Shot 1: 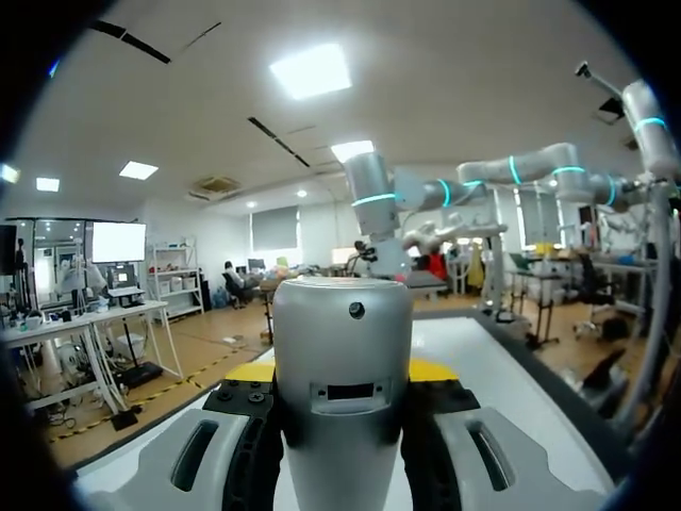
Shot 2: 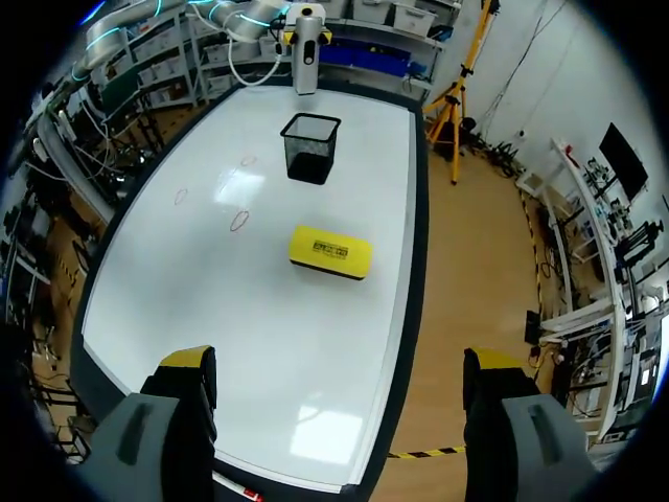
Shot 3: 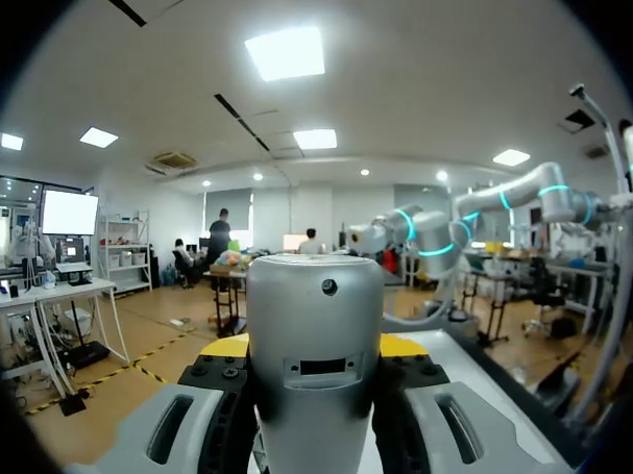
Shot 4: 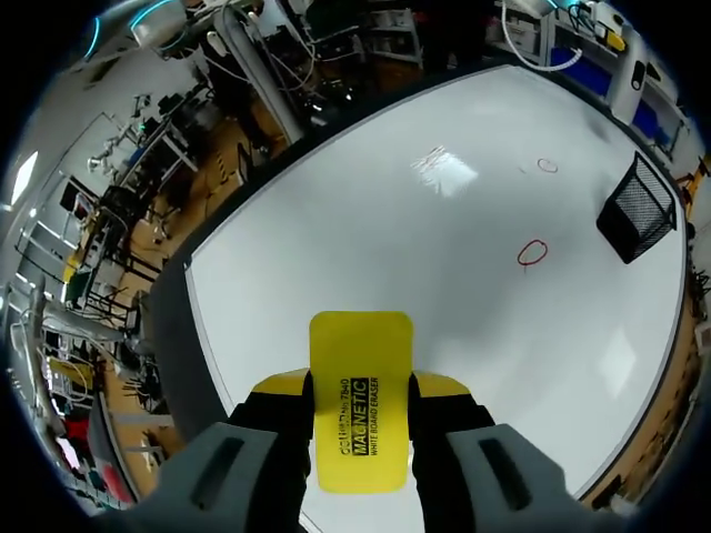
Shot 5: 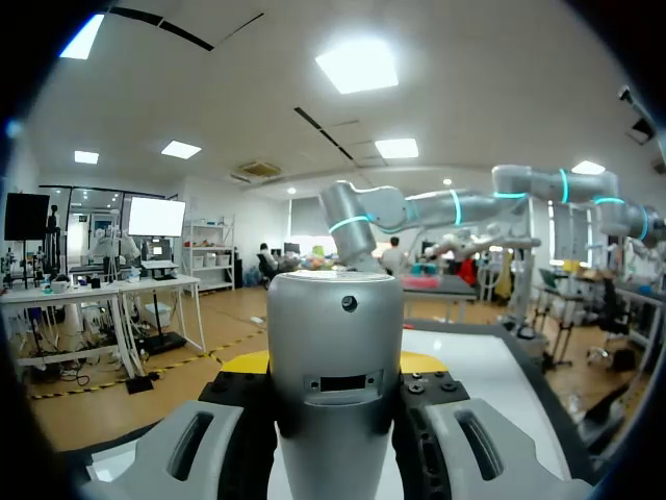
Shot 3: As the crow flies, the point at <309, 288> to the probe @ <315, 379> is 0.03 m.
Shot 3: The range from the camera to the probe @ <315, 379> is 0.07 m.
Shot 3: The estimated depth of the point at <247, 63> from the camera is 1.45 m.
